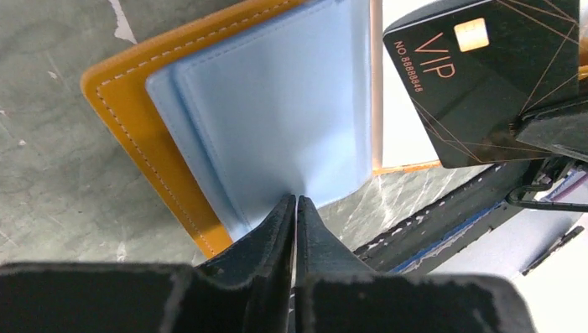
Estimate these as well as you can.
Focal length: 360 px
The depth of the point at x=274, y=64 is 104 mm.
By my estimate, the point at x=2, y=28 is 75 mm from the camera.
The estimated distance from the point at x=426, y=265 to the point at x=233, y=267 is 283 mm.
Along the camera's viewing axis, the point at x=426, y=265 is 319 mm out.
The range from the camera to the point at x=233, y=267 is 77 mm.
The point at x=476, y=54 appears at a camera distance of 115 mm.
The point at x=536, y=137 has a depth from the camera of 133 mm.
The camera is separated from the point at x=204, y=109 by 101 mm.
